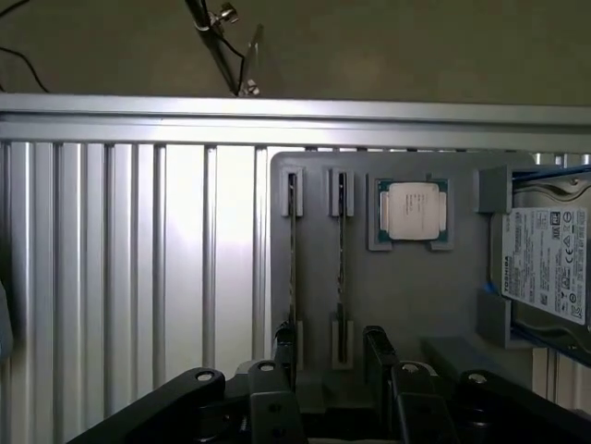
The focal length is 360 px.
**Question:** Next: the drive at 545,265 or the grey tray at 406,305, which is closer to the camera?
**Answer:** The drive.

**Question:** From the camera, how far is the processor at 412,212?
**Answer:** 26.4 cm.

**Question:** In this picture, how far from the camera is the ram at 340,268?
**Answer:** 27.2 cm.

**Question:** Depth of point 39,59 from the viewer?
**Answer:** 112.1 cm.

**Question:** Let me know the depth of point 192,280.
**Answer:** 28.6 cm.

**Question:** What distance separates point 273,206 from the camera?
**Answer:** 27.8 cm.

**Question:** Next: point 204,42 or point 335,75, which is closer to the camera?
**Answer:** Point 204,42.

